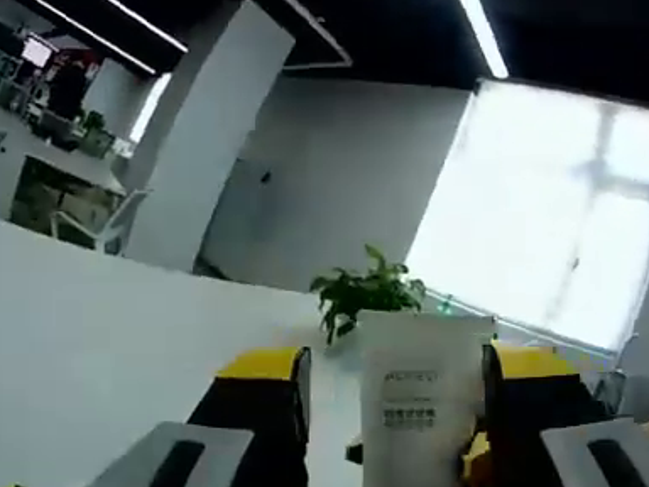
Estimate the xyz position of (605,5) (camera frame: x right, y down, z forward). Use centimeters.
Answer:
(166.1, -140.7, 129.3)

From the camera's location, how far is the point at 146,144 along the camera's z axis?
2.91 metres

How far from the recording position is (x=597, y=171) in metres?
1.97

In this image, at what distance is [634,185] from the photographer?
178.4 centimetres

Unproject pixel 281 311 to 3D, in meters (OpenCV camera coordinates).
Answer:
(-0.172, 0.266, 1.372)

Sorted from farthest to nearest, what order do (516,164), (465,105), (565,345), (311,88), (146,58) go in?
1. (146,58)
2. (311,88)
3. (465,105)
4. (516,164)
5. (565,345)

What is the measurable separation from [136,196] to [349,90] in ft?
8.43

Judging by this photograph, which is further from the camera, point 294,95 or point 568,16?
point 294,95

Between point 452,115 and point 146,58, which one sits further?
point 146,58

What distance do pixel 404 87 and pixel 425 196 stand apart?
118.2 centimetres

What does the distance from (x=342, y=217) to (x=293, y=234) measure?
1.847ft

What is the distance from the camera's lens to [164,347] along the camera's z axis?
0.72m

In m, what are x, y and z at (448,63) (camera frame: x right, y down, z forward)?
(1.065, -1.585, 2.733)

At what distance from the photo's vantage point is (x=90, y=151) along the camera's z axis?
3.04m

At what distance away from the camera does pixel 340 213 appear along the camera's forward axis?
10.551 feet

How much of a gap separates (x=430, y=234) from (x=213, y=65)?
7.636ft

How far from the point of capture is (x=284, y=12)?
292.5 centimetres

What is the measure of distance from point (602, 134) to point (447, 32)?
149.0cm

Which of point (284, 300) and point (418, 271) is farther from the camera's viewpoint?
point (418, 271)

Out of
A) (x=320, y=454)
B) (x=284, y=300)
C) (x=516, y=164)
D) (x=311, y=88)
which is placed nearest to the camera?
(x=320, y=454)

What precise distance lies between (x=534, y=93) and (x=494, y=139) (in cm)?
54.1

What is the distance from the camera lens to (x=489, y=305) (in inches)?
92.75

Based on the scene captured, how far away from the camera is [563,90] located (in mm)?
2188
